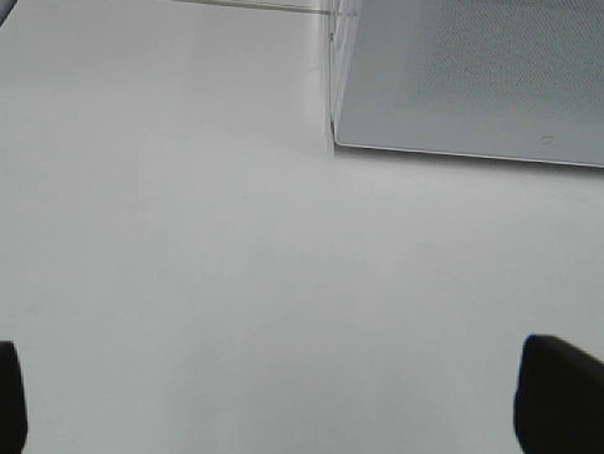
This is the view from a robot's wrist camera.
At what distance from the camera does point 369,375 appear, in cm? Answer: 40.6 centimetres
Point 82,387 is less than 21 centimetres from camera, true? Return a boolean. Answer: false
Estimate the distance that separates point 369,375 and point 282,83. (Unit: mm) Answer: 325 millimetres
